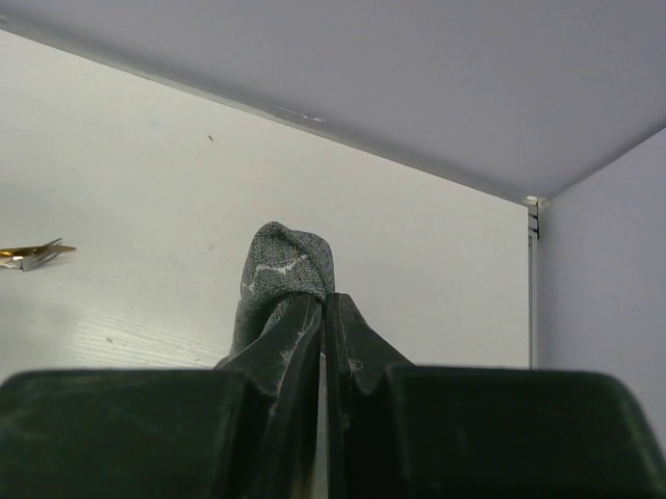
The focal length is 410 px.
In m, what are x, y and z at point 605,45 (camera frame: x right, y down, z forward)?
(0.330, -0.250, 0.494)

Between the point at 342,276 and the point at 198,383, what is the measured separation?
1.893 feet

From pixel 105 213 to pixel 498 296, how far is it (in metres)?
0.609

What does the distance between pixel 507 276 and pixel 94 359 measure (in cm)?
62.8

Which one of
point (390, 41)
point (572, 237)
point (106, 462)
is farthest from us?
point (572, 237)

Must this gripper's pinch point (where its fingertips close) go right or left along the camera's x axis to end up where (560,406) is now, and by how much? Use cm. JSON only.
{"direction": "right", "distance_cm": 2.0}

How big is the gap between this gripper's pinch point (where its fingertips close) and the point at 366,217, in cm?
51.4

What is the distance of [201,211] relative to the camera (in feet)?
1.904

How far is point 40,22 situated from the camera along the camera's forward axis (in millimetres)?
609

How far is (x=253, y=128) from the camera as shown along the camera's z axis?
652 millimetres

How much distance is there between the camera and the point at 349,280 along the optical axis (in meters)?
0.609

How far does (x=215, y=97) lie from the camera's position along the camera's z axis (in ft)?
2.145

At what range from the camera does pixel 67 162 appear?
1.799 ft

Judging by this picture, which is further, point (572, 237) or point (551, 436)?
point (572, 237)

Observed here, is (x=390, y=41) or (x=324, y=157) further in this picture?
(x=324, y=157)

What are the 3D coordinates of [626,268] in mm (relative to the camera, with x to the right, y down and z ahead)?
(421, 25, 585)

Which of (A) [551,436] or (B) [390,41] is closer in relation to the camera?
(A) [551,436]

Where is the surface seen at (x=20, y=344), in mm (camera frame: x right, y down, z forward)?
(-356, 107, 463)

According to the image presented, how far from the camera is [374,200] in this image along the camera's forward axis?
672 mm

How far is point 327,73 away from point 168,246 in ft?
1.124

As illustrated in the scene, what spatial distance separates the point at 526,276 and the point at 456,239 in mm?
146

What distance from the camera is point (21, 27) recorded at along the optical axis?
0.600 metres

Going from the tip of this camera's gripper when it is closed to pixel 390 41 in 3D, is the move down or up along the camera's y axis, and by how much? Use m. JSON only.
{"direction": "up", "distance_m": 0.299}

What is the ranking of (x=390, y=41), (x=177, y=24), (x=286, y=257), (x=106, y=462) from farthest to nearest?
(x=177, y=24) > (x=390, y=41) > (x=286, y=257) > (x=106, y=462)

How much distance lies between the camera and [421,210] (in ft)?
2.274

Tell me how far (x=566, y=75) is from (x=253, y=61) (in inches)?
17.35

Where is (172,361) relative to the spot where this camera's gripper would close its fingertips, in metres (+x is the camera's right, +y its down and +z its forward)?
(-0.195, 0.117, 0.354)
